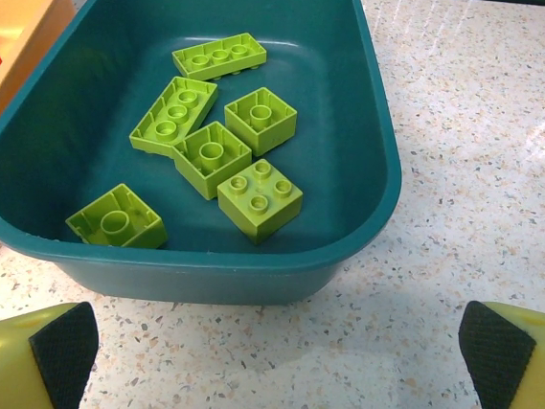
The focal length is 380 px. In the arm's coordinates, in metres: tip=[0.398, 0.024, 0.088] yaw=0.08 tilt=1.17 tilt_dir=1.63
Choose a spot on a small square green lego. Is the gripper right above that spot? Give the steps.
Small square green lego: pixel (257, 198)
Spot straight below the gripper: (266, 393)
Gap right in the image ~ -0.007 m
Gap up in the image ~ 0.081 m
Image right, in the arm's axes = (cos(yaw), sin(yaw)) = (cos(0.08), sin(0.08)) = (0.997, 0.080)
Image up, in the arm's axes = (-sin(yaw), cos(yaw)) = (-0.080, 0.997)
Move = gap right * image right + gap up * image up = -0.007 * (0.997, 0.080) + 0.081 * (-0.080, 0.997) = (-0.013, 0.080) m
New position = tip + move = (0.398, 0.024) + (-0.013, 0.080) = (0.385, 0.104) m
Length of the move = sqrt((-0.013)**2 + 0.080**2) = 0.081 m
Lined up (within 0.02 m)? 0.081 >= 0.02, so no
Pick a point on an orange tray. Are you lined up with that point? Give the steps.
Orange tray: pixel (18, 6)
Spot straight below the gripper: (266, 393)
Gap right in the image ~ -0.196 m
Gap up in the image ~ 0.257 m
Image right, in the arm's axes = (cos(yaw), sin(yaw)) = (cos(0.08), sin(0.08)) = (0.997, 0.080)
Image up, in the arm's axes = (-sin(yaw), cos(yaw)) = (-0.080, 0.997)
Move = gap right * image right + gap up * image up = -0.196 * (0.997, 0.080) + 0.257 * (-0.080, 0.997) = (-0.216, 0.241) m
New position = tip + move = (0.398, 0.024) + (-0.216, 0.241) = (0.182, 0.265) m
Length of the move = sqrt((-0.216)**2 + 0.241**2) = 0.324 m
Lined up (within 0.02 m)? 0.324 >= 0.02, so no
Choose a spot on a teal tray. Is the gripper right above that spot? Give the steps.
Teal tray: pixel (56, 149)
Spot straight below the gripper: (266, 393)
Gap right in the image ~ -0.106 m
Gap up in the image ~ 0.098 m
Image right, in the arm's axes = (cos(yaw), sin(yaw)) = (cos(0.08), sin(0.08)) = (0.997, 0.080)
Image up, in the arm's axes = (-sin(yaw), cos(yaw)) = (-0.080, 0.997)
Move = gap right * image right + gap up * image up = -0.106 * (0.997, 0.080) + 0.098 * (-0.080, 0.997) = (-0.114, 0.089) m
New position = tip + move = (0.398, 0.024) + (-0.114, 0.089) = (0.284, 0.113) m
Length of the move = sqrt((-0.114)**2 + 0.089**2) = 0.145 m
Lined up (within 0.02 m)? 0.145 >= 0.02, so no
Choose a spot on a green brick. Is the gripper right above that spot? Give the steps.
Green brick: pixel (180, 109)
Spot straight below the gripper: (266, 393)
Gap right in the image ~ -0.057 m
Gap up in the image ~ 0.156 m
Image right, in the arm's axes = (cos(yaw), sin(yaw)) = (cos(0.08), sin(0.08)) = (0.997, 0.080)
Image up, in the arm's axes = (-sin(yaw), cos(yaw)) = (-0.080, 0.997)
Move = gap right * image right + gap up * image up = -0.057 * (0.997, 0.080) + 0.156 * (-0.080, 0.997) = (-0.069, 0.151) m
New position = tip + move = (0.398, 0.024) + (-0.069, 0.151) = (0.329, 0.175) m
Length of the move = sqrt((-0.069)**2 + 0.151**2) = 0.166 m
Lined up (within 0.02 m)? 0.166 >= 0.02, so no
